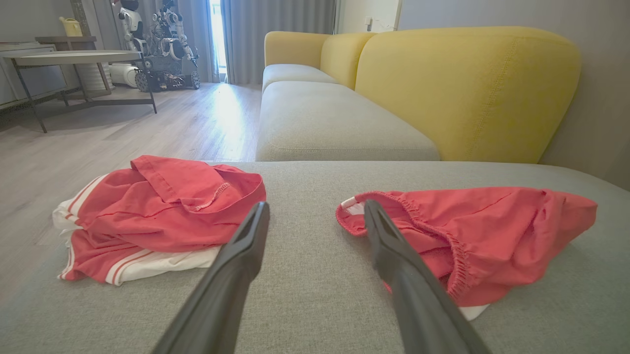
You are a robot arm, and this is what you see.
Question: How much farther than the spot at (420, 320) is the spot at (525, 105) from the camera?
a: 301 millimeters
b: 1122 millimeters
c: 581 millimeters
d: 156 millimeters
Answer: c: 581 millimeters

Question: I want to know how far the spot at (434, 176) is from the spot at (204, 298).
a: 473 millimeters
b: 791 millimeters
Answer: a: 473 millimeters

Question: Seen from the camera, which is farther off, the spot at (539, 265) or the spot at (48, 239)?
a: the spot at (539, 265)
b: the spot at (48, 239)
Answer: b: the spot at (48, 239)

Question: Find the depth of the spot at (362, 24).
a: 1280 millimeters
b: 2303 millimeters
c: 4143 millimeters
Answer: b: 2303 millimeters

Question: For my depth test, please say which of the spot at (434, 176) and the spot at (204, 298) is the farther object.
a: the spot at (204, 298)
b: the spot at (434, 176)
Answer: b: the spot at (434, 176)

